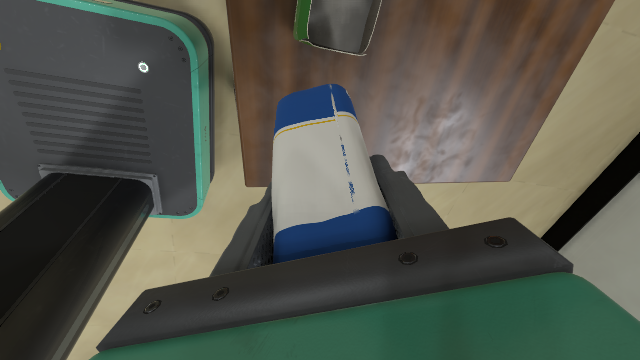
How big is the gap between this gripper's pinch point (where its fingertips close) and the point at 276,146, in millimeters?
49

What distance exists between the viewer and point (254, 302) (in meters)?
0.065

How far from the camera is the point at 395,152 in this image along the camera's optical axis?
1.227 feet

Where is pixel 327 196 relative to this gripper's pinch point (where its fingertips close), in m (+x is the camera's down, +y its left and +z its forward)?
(0.006, 0.003, -0.064)

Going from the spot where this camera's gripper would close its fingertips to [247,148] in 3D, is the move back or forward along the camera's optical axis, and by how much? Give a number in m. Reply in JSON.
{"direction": "forward", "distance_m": 0.153}

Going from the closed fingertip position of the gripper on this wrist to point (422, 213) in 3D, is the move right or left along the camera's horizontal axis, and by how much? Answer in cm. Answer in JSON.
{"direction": "right", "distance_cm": 3.2}

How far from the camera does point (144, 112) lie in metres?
0.588

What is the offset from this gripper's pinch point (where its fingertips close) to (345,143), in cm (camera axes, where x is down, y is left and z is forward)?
(-2.1, -0.7, -4.4)

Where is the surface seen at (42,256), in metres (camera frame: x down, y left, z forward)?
(0.130, 0.472, 0.449)

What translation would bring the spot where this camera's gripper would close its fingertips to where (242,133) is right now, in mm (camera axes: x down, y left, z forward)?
(-59, 102, 141)

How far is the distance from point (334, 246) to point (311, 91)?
122 millimetres

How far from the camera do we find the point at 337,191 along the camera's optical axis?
123mm

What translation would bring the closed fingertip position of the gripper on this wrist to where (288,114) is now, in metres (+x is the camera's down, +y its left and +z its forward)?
(-0.045, 0.027, -0.013)

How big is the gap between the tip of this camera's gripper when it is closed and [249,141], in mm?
183

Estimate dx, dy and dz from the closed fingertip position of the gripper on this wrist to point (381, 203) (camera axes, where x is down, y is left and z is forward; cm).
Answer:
(0.8, -2.0, -7.4)

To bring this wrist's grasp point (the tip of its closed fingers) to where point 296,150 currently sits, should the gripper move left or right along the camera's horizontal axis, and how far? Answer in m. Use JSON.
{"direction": "left", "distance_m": 0.020}

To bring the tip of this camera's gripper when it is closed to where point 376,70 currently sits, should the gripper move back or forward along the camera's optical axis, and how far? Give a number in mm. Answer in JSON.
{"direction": "forward", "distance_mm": 120}

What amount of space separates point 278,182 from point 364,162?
45 millimetres

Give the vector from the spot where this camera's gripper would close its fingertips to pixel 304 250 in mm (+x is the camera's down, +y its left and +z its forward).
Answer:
(27, 13, -79)
